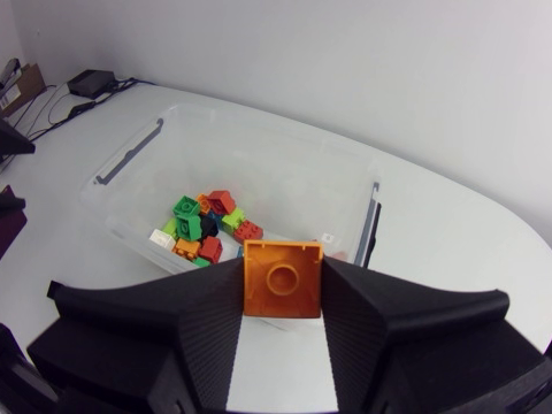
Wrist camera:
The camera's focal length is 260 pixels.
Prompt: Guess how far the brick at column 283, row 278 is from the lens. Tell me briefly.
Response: Looking through the camera, the brick at column 283, row 278 is about 0.102m away.

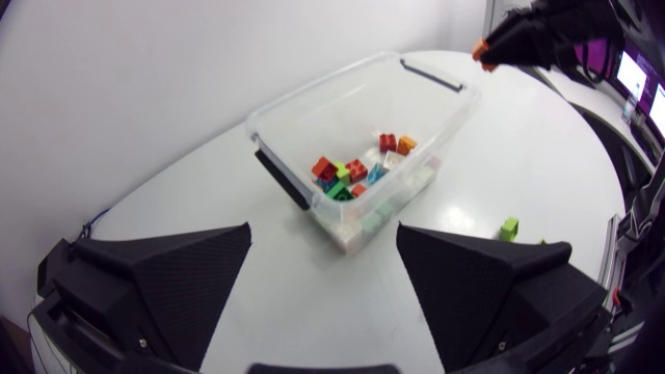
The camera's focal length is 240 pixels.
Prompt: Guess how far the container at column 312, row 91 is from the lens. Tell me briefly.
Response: Looking through the camera, the container at column 312, row 91 is about 0.316m away.

